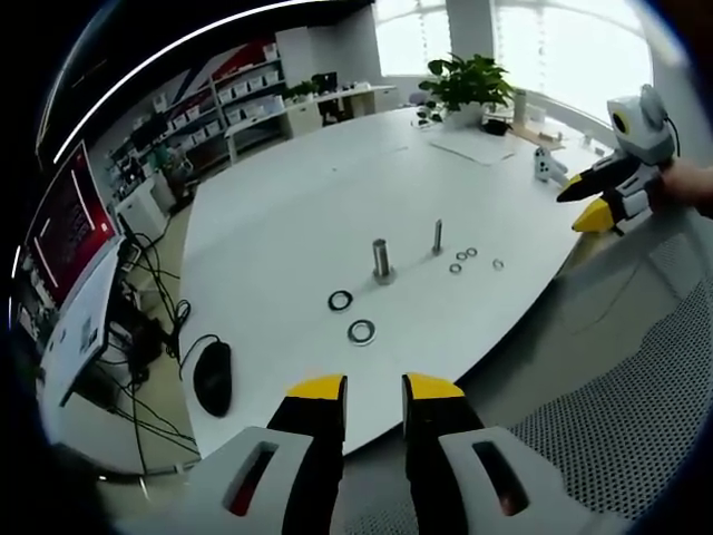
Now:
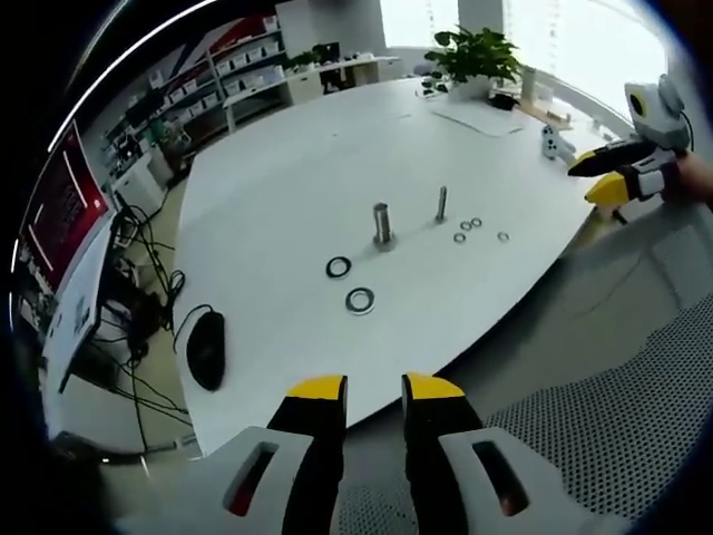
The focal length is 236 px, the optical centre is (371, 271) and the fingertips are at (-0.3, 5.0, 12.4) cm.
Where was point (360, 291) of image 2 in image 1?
[361, 323]
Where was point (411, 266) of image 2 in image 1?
[410, 298]
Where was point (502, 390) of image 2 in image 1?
[503, 412]
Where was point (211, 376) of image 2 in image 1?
[218, 403]
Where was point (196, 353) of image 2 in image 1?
[203, 381]
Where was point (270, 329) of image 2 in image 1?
[275, 359]
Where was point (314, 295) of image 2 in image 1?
[317, 327]
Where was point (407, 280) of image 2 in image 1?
[406, 311]
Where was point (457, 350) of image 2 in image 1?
[456, 375]
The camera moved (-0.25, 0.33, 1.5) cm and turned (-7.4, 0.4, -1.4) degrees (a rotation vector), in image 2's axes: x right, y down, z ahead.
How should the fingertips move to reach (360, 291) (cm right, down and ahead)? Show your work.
Same point in image 1: (361, 323)
Lens distortion: small
With the camera's turn undone = (361, 323) rotated by (7.4, -0.4, 1.4) degrees = (359, 291)
Parallax in x = 359 - 360 = -1 px, too small to triangulate
Depth by eye ≈ 29.1 cm
Right of the camera = (x - centre x) × depth / focal length = (360 - 371) × 29.1 / 236 = -1.4 cm
Down from the camera = (y - centre y) × depth / focal length = (291 - 271) × 29.1 / 236 = 2.5 cm
From the fingertips = (right, down, depth) - fingertips = (-1.4, 2.5, 29.1) - (-0.3, 5.0, 12.4) = (-1.1, -2.5, 16.7) cm
Is that point where the fingertips would close? no
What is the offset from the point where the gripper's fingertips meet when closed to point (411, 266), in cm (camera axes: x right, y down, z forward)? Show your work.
Same point in image 1: (410, 298)
Lens distortion: small
With the camera's turn undone = (410, 298) rotated by (7.4, -0.4, 1.4) degrees = (408, 268)
Parallax in x = 408 - 411 = -3 px, too small to triangulate
Depth by eye ≈ 30.3 cm
Right of the camera ≈ 5.2 cm
Down from the camera ≈ -0.5 cm
From the fingertips = (right, down, depth) - fingertips = (5.2, -0.5, 30.3) - (-0.3, 5.0, 12.4) = (5.5, -5.5, 17.9) cm
Is that point where the fingertips would close? no
